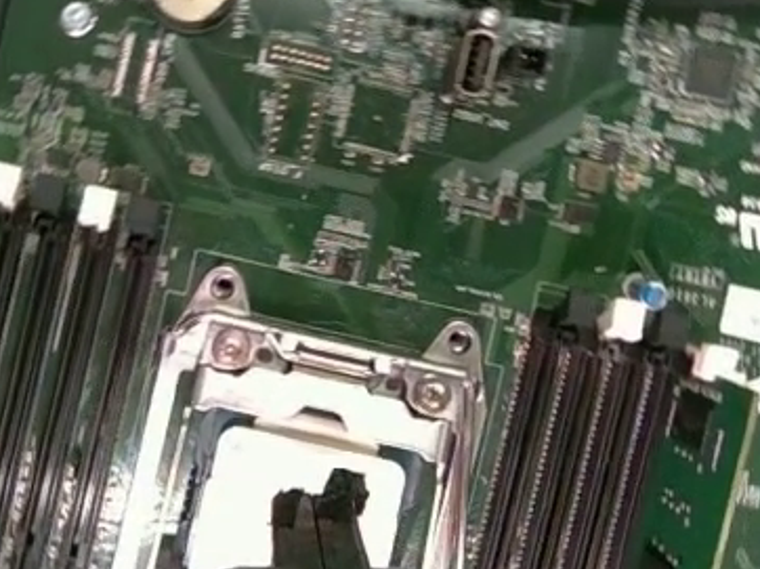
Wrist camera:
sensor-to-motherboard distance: 8 inches.
